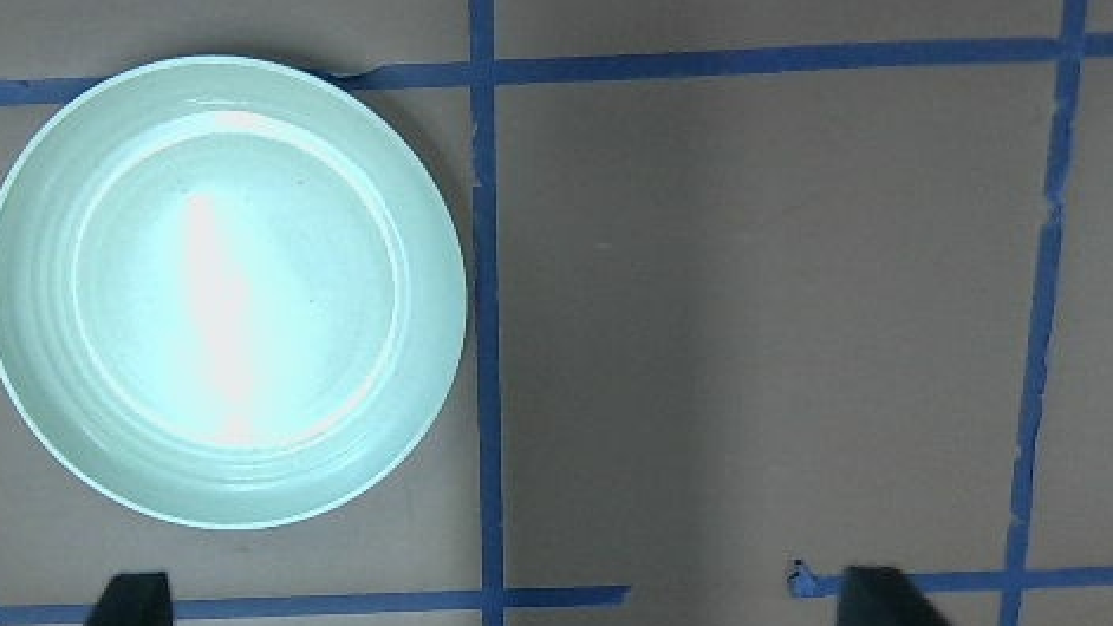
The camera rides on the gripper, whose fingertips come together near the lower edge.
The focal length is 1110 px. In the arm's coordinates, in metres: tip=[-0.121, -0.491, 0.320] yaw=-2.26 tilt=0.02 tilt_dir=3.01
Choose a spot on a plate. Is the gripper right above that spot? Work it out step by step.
Plate: pixel (223, 279)
Spot straight below the gripper: (460, 267)
Error right in the image ≈ -0.099 m
Error up in the image ≈ -0.005 m
Image right, in the arm's axes = (cos(yaw), sin(yaw)) = (cos(-2.26), sin(-2.26)) = (-0.636, -0.772)
Image up, in the arm's axes = (-sin(yaw), cos(yaw)) = (0.772, -0.636)
Move = error right × image right + error up × image up = -0.099 × (-0.636, -0.772) + (-0.005) × (0.772, -0.636) = (0.059, 0.080) m
Target = tip + move = (-0.121, -0.491) + (0.059, 0.080) = (-0.062, -0.411) m
Distance to move = √(0.059² + 0.080²) = 0.099 m
Lined up (within 0.02 m)? 0.099 ≥ 0.02, so no
